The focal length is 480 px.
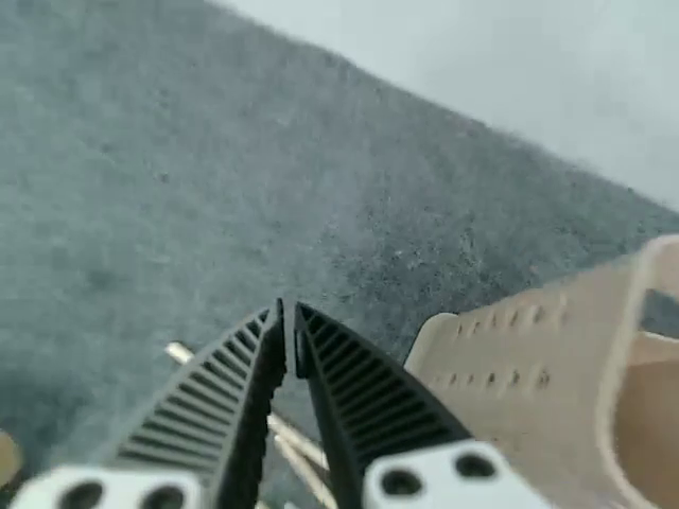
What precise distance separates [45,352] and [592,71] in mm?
326

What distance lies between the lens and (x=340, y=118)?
0.296m

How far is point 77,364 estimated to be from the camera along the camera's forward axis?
0.756 ft

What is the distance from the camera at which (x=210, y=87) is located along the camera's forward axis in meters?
0.279

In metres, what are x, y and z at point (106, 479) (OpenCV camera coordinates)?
(-0.033, 0.033, 0.071)

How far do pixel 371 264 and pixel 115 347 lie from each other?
0.141 meters

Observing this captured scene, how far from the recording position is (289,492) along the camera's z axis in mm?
229

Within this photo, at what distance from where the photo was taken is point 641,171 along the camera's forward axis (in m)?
0.314

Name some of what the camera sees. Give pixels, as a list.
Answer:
- basket (529, 361)

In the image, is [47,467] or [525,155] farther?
[525,155]

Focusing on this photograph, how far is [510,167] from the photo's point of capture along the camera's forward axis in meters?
0.312

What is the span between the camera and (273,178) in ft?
0.909

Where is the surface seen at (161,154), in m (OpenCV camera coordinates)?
(-0.092, -0.052, 0.264)

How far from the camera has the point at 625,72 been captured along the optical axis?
26.9 centimetres

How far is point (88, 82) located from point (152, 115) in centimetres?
3.7

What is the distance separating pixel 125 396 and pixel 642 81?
320 mm
